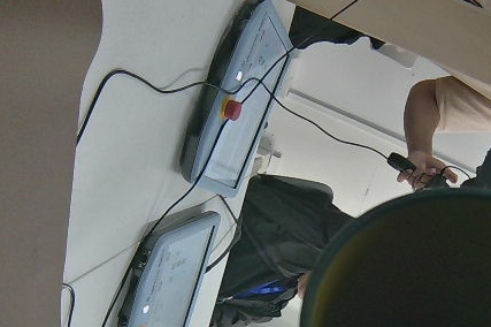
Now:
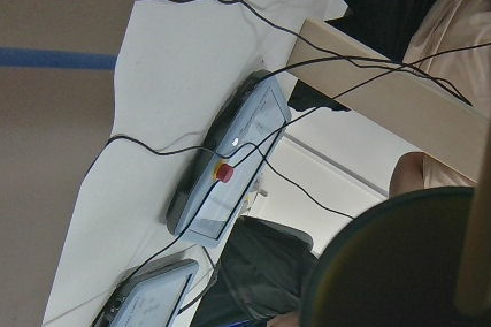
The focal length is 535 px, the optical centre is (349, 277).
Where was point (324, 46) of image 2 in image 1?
out of view
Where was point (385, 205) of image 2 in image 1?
moved
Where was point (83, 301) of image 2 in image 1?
[108, 255]
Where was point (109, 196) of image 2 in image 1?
[118, 139]
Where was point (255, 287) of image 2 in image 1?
[280, 243]
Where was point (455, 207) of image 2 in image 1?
on the gripper
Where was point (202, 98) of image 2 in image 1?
[199, 29]
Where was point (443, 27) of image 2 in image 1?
out of view
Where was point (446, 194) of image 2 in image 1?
on the gripper
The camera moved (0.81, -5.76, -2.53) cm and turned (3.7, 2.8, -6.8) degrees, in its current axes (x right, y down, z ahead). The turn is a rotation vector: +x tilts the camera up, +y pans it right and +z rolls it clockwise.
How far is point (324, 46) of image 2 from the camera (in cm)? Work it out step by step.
Same point in image 1: out of view, so can't triangulate
Estimated depth ≈ 92.1 cm
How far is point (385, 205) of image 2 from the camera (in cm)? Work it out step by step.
Same point in image 1: it moved, so can't triangulate
Estimated depth ≈ 12.5 cm
